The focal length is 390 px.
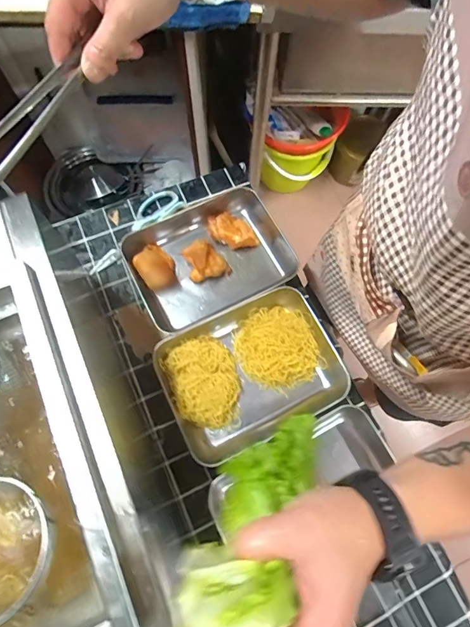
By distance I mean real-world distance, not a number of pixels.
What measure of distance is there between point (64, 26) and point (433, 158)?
29.4 centimetres

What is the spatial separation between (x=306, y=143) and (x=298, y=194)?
33.1 centimetres

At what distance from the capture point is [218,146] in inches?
56.76

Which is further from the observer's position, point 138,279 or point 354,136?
point 354,136

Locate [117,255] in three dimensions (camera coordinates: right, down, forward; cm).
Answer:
(-20.5, -10.2, 68.7)

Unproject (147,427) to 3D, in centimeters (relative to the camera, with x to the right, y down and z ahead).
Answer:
(-13.3, 17.2, 60.3)

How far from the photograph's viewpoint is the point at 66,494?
41.2cm

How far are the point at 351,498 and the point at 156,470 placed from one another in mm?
382

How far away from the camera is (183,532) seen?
1.822 feet

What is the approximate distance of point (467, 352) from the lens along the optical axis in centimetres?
35.2

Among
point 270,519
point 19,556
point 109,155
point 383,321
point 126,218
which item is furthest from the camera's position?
point 109,155

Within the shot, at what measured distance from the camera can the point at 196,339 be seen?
0.624m

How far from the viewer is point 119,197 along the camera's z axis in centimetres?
137.2

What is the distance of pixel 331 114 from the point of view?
49.47 inches

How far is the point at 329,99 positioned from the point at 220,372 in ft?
2.785

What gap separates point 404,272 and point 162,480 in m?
0.436

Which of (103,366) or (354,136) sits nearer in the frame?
(103,366)

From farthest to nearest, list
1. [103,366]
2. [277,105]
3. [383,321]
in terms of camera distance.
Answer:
1. [277,105]
2. [103,366]
3. [383,321]

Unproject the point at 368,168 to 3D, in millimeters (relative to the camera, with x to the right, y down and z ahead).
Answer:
(147, -160, 426)

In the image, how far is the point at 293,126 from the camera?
4.349 feet

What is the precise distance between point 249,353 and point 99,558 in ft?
1.158

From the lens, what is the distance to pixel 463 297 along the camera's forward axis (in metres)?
0.272

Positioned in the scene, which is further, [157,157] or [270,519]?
[157,157]
